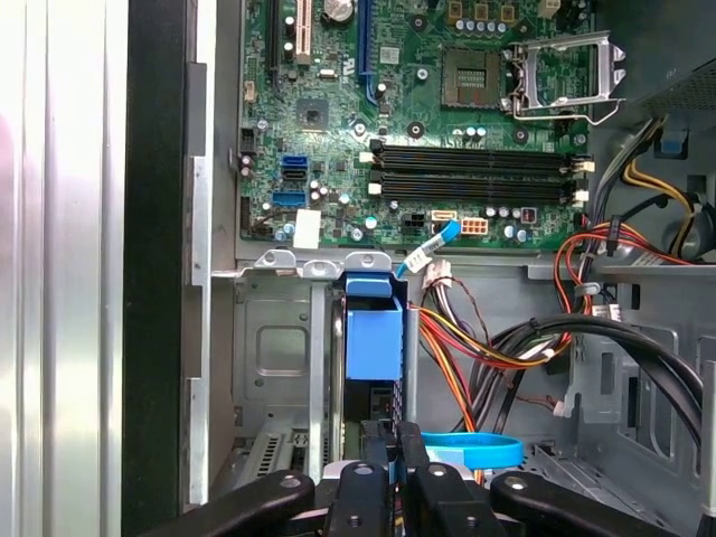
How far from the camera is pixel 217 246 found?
0.866ft

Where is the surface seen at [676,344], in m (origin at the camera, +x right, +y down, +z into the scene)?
(0.168, 0.037, 0.231)

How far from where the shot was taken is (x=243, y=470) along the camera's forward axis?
252 mm

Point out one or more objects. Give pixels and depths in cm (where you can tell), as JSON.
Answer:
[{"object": "disk", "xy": [374, 335], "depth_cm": 16.7}, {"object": "blue ribbon cable", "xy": [477, 451]}]

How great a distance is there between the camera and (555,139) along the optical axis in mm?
315

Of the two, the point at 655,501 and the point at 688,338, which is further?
the point at 655,501

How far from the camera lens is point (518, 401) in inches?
13.00

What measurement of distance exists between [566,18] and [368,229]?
207 millimetres

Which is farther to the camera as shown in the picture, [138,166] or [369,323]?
[369,323]

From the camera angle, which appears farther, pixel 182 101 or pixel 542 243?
pixel 542 243

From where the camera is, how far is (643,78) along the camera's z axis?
272mm

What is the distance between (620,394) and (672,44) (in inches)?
8.19

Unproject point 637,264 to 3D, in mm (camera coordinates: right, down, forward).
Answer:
(180, -6, 282)

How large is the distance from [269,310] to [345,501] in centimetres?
23.2

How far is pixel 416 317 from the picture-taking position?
0.585ft

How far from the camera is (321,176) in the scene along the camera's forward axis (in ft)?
0.999

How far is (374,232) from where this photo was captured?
308mm

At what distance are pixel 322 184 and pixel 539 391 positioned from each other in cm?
22.2
